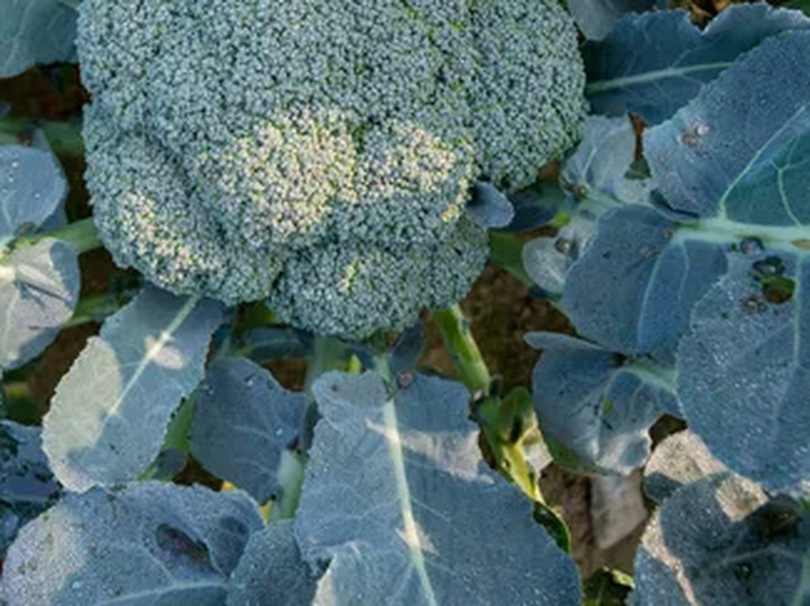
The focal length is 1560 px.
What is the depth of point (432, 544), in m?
0.437
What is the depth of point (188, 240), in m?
0.486
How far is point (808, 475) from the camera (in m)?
0.396
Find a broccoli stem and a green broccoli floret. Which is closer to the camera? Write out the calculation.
Broccoli stem: pixel (487, 402), depth ≈ 55.8 cm
Green broccoli floret: pixel (320, 91), depth ≈ 46.6 cm
Depths: 46.6 < 55.8
Closer to the camera: green broccoli floret
